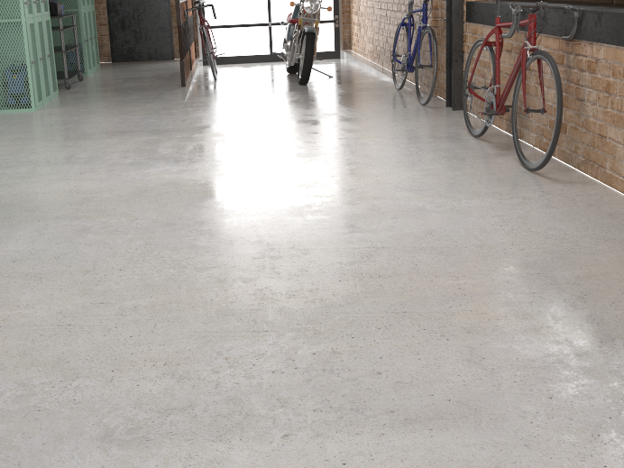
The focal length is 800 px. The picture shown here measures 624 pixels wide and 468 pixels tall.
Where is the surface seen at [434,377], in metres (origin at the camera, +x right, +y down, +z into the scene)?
(0.35, 0.41, 2.38)

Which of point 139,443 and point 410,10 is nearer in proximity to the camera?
point 139,443

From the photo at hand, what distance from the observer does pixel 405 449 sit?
2.04m

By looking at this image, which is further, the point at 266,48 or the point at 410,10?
the point at 266,48

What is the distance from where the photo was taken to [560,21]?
4.67m

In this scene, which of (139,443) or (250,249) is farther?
(250,249)

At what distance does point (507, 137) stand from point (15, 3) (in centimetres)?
479

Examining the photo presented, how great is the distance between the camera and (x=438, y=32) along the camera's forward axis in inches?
291

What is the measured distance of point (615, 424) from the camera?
2124 mm

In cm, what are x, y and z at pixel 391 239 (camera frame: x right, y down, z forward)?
(35, 2, 359)

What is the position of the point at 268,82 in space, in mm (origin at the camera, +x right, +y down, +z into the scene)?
(-527, -1827, 9515)

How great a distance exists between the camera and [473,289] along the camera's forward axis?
3013 mm

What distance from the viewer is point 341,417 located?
2185mm

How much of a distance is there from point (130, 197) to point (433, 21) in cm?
406

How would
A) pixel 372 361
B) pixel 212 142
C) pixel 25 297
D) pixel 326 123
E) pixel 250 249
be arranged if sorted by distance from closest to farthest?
pixel 372 361, pixel 25 297, pixel 250 249, pixel 212 142, pixel 326 123

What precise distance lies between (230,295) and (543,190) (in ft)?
6.67

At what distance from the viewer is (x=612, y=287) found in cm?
299

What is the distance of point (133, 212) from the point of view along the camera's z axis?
4.15 m

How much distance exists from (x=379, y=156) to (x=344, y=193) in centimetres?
93

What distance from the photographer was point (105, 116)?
7219mm

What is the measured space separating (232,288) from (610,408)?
4.72 feet

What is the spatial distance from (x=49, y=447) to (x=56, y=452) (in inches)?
1.3

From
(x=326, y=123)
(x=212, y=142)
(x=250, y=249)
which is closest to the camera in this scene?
(x=250, y=249)
